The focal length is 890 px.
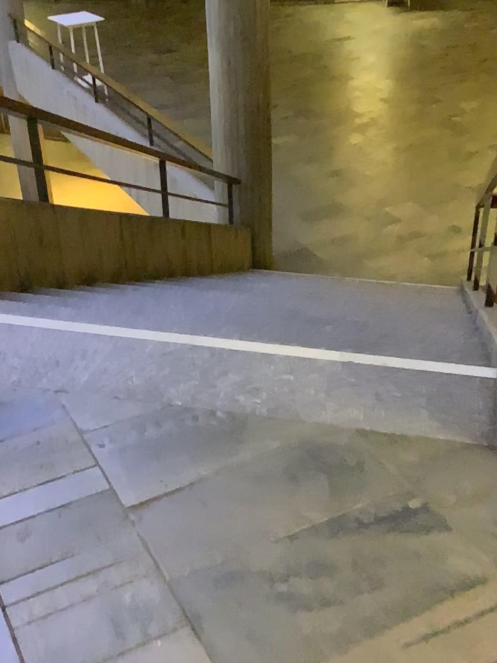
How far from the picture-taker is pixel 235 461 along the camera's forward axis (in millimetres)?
2099

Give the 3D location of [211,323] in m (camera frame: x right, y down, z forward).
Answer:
(-0.13, -0.03, 3.00)

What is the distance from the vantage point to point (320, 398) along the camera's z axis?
2287 mm

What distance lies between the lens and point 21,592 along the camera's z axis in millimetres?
1763

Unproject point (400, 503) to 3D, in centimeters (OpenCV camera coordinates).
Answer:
(34, 38, 196)

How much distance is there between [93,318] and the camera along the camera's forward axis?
9.35 ft

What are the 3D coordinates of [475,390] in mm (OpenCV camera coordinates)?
(589, 153, 2300)

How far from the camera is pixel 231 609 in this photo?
1722 millimetres

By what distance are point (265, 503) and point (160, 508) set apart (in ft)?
0.76

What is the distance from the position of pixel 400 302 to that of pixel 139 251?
1531 millimetres

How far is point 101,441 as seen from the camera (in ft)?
7.11

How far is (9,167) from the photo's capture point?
3.66 metres

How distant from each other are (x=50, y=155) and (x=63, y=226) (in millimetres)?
370

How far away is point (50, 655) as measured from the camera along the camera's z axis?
163cm

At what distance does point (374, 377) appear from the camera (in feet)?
7.73
